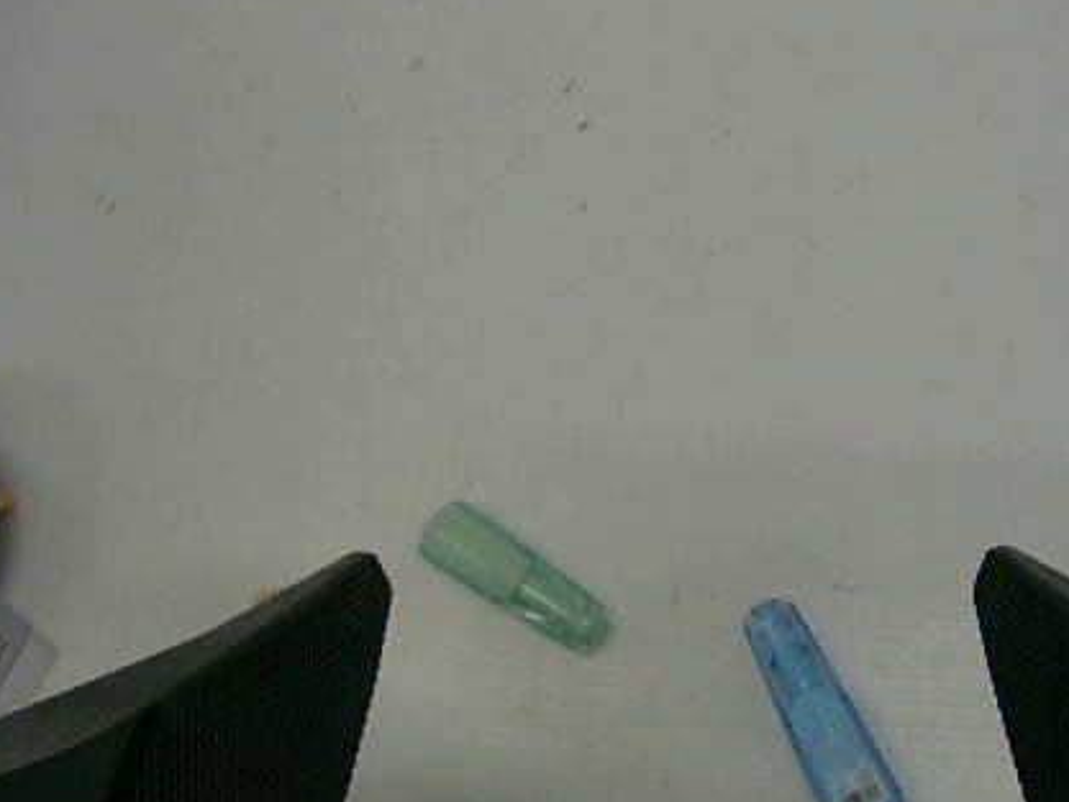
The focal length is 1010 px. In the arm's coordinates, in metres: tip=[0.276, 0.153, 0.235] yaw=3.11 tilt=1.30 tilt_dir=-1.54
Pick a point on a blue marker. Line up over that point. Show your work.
Blue marker: at (824, 713)
Spot straight below the gripper: (838, 739)
Error right in the image ~ -0.004 m
Error up in the image ~ 0.009 m
Image right, in the arm's axes = (cos(yaw), sin(yaw)) = (cos(3.11), sin(3.11)) = (-1.000, 0.032)
Image up, in the arm's axes = (-sin(yaw), cos(yaw)) = (-0.032, -1.000)
Move = error right * image right + error up * image up = -0.004 * (-1.000, 0.032) + 0.009 * (-0.032, -1.000) = (0.004, -0.009) m
Goal = tip + move = (0.276, 0.153) + (0.004, -0.009) = (0.280, 0.144) m
Distance to move = sqrt(0.004**2 + (-0.009)**2) = 0.010 m
Lined up to begin with (within 0.02 m)? 0.010 < 0.02, so yes
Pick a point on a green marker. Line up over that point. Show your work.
Green marker: at (519, 577)
Spot straight below the gripper: (838, 739)
Error right in the image ~ -0.118 m
Error up in the image ~ 0.063 m
Image right, in the arm's axes = (cos(yaw), sin(yaw)) = (cos(3.11), sin(3.11)) = (-1.000, 0.032)
Image up, in the arm's axes = (-sin(yaw), cos(yaw)) = (-0.032, -1.000)
Move = error right * image right + error up * image up = -0.118 * (-1.000, 0.032) + 0.063 * (-0.032, -1.000) = (0.116, -0.067) m
Goal = tip + move = (0.276, 0.153) + (0.116, -0.067) = (0.392, 0.086) m
Distance to move = sqrt(0.116**2 + (-0.067)**2) = 0.134 m
Lined up to begin with (within 0.02 m)? 0.134 >= 0.02, so no
